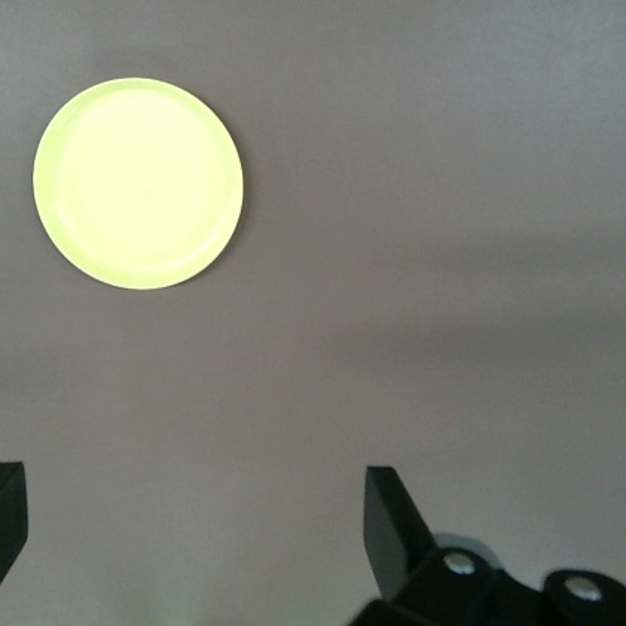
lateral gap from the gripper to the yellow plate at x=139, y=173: Left 7.6 centimeters
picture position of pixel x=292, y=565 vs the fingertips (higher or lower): Lower
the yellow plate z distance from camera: 51.3 centimeters
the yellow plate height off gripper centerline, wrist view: Up 10.6 centimeters
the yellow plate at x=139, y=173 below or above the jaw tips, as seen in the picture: Above
